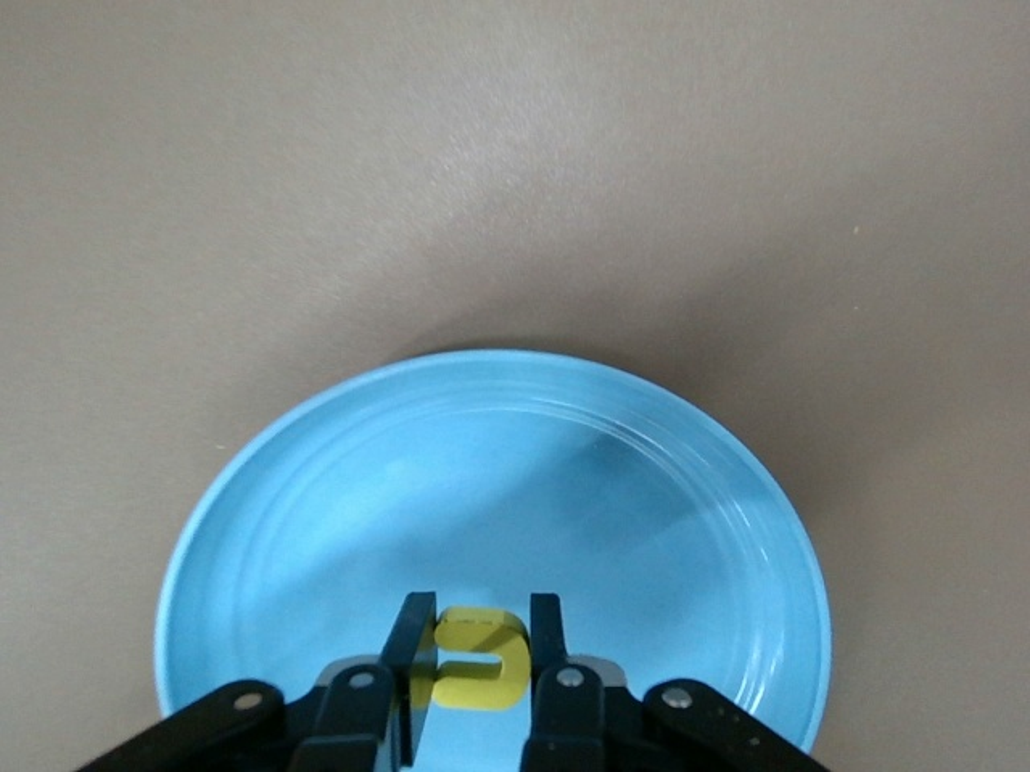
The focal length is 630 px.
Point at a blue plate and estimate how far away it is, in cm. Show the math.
Position in the image: (485, 478)
Opposite edges: (188, 522), (815, 558)
Apparent size = sqrt((815 - 188)^2 + (558 - 522)^2) = 628 px
Real size ≈ 17.6 cm
Depth = focal length * real size / apparent size = 630 * 17.6 / 628 = 17.7 cm
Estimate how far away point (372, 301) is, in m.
0.184
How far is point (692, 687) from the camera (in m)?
0.110
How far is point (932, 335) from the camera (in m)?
0.190
